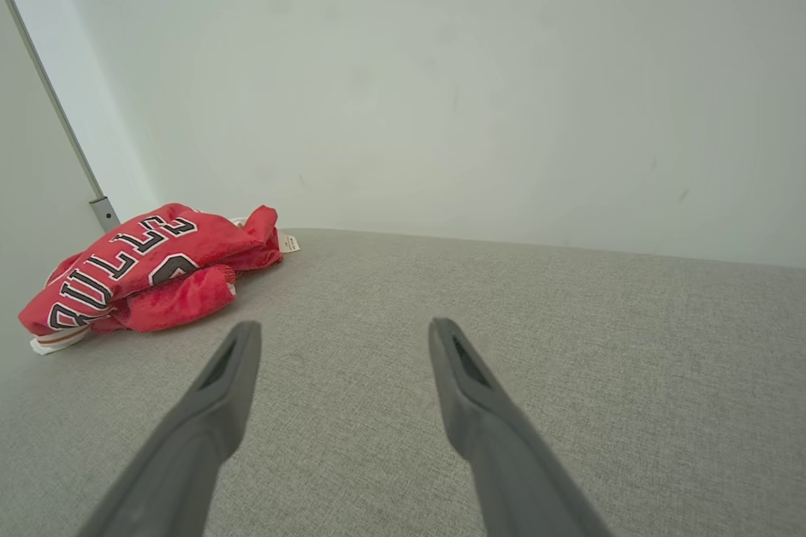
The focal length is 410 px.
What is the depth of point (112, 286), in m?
0.37
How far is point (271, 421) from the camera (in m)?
0.26
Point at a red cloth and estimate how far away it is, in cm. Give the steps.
Position in the image: (148, 281)
Edge pixels: (26, 327), (274, 223)
Apparent size = sqrt((274 - 26)^2 + (327 - 223)^2) = 269 px
Actual size ≈ 26.1 cm
Depth = focal length * actual size / apparent size = 410 * 26.1 / 269 = 39.8 cm
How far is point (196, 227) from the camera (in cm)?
40.4
